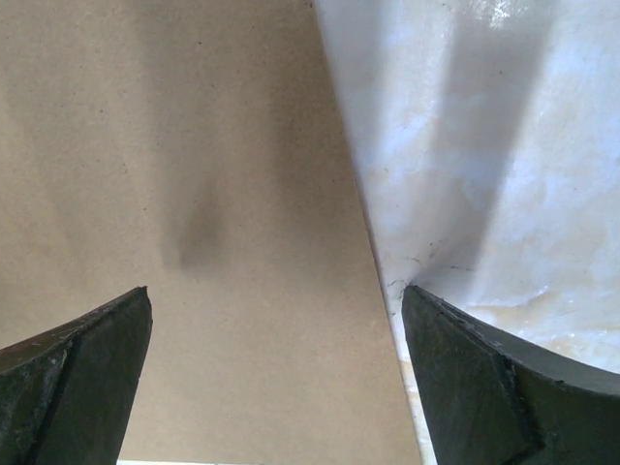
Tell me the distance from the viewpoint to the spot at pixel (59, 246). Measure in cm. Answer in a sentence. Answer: I'd estimate 16.4cm.
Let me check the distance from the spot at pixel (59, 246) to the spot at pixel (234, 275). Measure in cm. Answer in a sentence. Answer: It's about 7.4cm.
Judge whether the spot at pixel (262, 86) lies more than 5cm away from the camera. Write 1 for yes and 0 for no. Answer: 1
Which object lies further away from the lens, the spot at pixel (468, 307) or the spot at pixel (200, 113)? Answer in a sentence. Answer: The spot at pixel (468, 307) is further away.
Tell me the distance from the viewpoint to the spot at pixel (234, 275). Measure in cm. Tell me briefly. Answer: Roughly 15.9cm.
